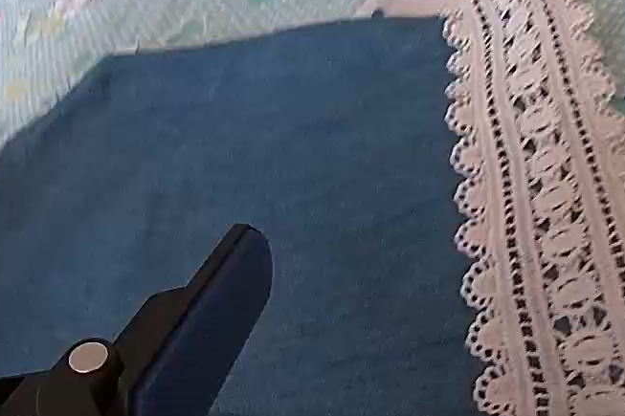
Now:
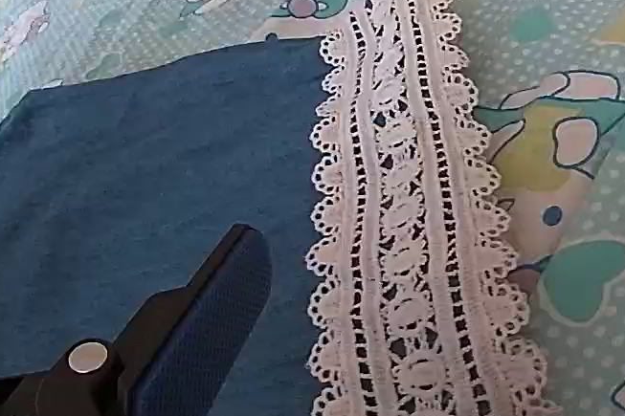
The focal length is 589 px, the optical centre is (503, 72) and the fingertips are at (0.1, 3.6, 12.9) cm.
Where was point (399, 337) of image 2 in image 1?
[563, 315]
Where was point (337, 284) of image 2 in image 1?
[492, 264]
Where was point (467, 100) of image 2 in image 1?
[606, 90]
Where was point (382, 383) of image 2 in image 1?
[549, 360]
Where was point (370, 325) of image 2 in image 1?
[533, 304]
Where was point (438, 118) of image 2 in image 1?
[580, 105]
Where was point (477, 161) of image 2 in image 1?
[620, 148]
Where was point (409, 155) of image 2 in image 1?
[553, 140]
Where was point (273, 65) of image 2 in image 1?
[389, 42]
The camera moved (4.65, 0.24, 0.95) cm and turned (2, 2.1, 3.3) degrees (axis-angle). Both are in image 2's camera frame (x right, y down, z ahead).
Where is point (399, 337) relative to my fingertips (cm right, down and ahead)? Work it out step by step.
Same point in image 1: (563, 315)
Lens distortion: too large to triangulate
Estimated depth ≈ 15.9 cm
Right of the camera ≈ -3.1 cm
Down from the camera ≈ 7.8 cm
From the fingertips = (right, down, depth) − fingertips = (-3.1, 7.8, 15.9) − (0.1, 3.6, 12.9) = (-3.2, 4.2, 3.0) cm
If I closed now, would that point be between the fingertips? no
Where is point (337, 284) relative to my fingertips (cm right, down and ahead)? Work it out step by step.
Same point in image 1: (492, 264)
Lens distortion: too large to triangulate
Estimated depth ≈ 18.0 cm
Right of the camera ≈ -5.5 cm
Down from the camera ≈ 7.0 cm
From the fingertips = (right, down, depth) − fingertips = (-5.5, 7.0, 18.0) − (0.1, 3.6, 12.9) = (-5.6, 3.4, 5.1) cm
If I closed now, would that point be between the fingertips? no
